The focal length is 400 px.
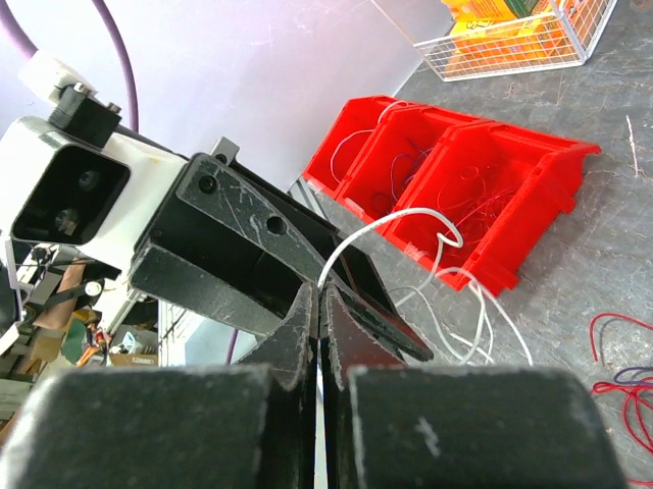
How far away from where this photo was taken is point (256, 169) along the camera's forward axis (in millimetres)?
763

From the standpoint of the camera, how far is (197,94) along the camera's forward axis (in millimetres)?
647

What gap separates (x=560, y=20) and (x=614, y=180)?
167 mm

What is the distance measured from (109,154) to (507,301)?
0.368 meters

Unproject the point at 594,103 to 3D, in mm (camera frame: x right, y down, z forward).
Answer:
(276, -145, 403)

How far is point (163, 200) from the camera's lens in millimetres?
182

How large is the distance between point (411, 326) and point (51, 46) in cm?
61.2

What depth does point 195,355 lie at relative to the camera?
84.2 centimetres

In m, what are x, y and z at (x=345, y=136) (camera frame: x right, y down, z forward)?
(0.032, -0.172, 0.628)

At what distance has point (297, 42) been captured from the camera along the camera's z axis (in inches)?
25.33

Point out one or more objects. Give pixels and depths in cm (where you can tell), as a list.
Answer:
- red bin (520, 205): 33.9 cm
- white cable (415, 211)

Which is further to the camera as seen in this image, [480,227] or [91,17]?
[91,17]

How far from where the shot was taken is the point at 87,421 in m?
0.031

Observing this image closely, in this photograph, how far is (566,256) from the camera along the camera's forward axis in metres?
0.369

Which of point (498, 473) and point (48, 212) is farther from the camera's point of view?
point (48, 212)

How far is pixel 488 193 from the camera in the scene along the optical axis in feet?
1.480

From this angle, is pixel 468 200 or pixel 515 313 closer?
pixel 515 313
